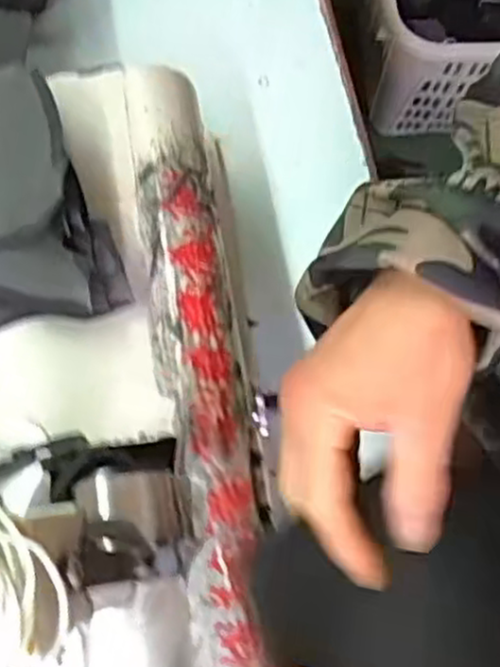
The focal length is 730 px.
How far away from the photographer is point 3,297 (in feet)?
1.218

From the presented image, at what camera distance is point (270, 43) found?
605 mm

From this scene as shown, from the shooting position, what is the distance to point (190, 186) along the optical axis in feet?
1.371

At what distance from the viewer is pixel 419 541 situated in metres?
0.325

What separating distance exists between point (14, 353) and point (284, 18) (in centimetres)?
39.2

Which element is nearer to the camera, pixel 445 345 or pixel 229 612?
pixel 445 345

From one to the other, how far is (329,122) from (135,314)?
288 mm

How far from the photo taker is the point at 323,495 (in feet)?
1.037

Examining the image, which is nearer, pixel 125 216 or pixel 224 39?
pixel 125 216

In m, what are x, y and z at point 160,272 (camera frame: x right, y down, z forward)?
(-0.050, -0.034, 0.402)

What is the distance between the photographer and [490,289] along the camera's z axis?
0.300 meters

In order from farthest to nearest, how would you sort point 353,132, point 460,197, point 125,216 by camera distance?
point 353,132
point 125,216
point 460,197

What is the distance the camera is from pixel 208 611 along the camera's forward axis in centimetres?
36.9

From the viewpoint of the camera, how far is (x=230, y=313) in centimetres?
41.5

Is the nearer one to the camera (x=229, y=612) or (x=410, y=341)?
(x=410, y=341)

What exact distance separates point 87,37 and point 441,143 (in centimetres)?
101.0

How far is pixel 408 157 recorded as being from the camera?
143.5cm

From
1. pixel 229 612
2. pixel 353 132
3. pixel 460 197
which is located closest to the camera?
pixel 460 197

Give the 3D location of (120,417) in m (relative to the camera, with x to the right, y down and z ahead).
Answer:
(-0.068, 0.042, 0.382)

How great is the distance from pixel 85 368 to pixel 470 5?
122.7 centimetres

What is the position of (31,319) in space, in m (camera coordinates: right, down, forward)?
(-0.117, -0.008, 0.385)

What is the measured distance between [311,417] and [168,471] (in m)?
0.104

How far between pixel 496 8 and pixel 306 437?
1.268 m
